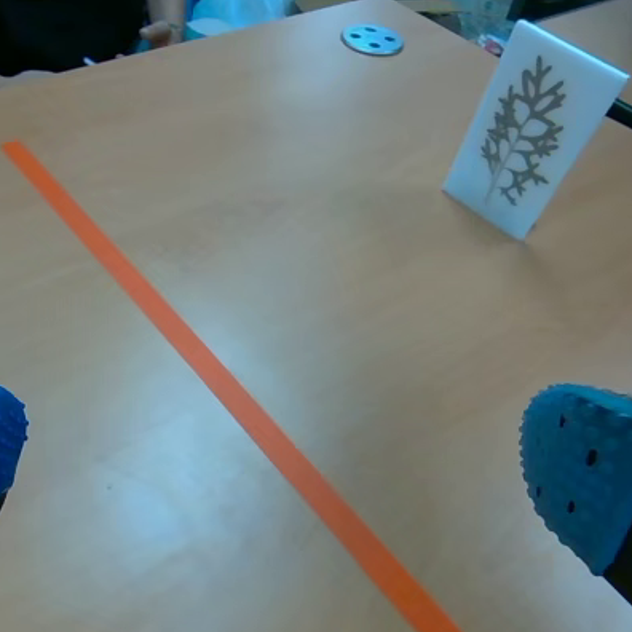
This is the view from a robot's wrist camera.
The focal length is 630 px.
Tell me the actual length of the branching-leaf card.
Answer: Approximately 6 inches.
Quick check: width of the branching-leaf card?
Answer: Approximately 4 inches.
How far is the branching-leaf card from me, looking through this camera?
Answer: Approximately 20 inches.
